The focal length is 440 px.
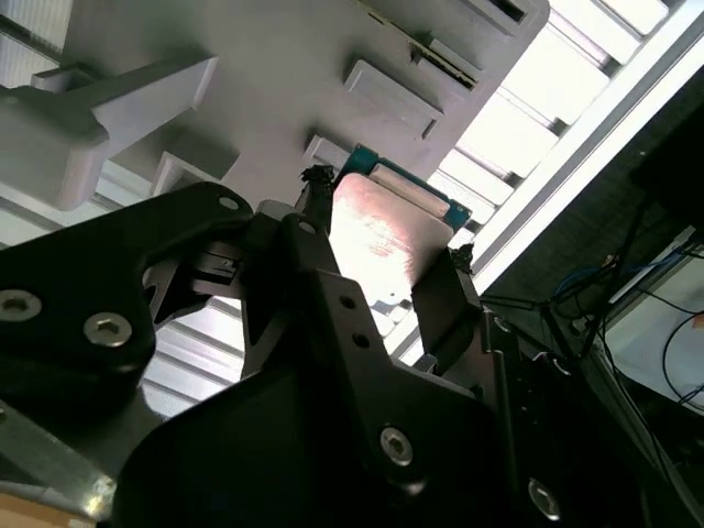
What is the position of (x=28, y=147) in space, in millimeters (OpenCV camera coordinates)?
(-95, -34, 127)

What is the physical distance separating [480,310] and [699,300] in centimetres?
138.1

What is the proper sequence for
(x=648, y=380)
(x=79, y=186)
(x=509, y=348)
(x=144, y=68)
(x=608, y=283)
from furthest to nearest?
(x=648, y=380)
(x=608, y=283)
(x=144, y=68)
(x=79, y=186)
(x=509, y=348)

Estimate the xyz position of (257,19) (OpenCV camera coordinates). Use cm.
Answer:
(-4.9, -12.9, 23.0)

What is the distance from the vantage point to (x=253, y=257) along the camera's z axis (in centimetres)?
10.5

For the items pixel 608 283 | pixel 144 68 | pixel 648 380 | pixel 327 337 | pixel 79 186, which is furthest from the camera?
pixel 648 380

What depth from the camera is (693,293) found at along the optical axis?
1.151m

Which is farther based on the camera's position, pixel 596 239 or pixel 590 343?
pixel 596 239

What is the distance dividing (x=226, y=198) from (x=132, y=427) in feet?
0.197

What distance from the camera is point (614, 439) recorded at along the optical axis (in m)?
0.089

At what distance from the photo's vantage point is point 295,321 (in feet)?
0.288

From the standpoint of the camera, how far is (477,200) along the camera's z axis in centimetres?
28.9

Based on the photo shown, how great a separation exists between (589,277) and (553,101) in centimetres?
109.0

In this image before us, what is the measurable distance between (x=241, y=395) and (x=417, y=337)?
0.296 metres

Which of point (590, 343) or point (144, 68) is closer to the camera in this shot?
point (144, 68)

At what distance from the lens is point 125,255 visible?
0.255 ft

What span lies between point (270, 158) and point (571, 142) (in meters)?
0.186

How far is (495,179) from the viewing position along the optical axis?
11.04 inches

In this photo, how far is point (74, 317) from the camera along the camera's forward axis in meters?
0.063

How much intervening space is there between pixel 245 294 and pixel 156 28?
201 millimetres

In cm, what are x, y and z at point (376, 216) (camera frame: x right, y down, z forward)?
(0.9, -1.5, 14.1)

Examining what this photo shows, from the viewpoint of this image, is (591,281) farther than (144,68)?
Yes

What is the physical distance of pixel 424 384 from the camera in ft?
0.276
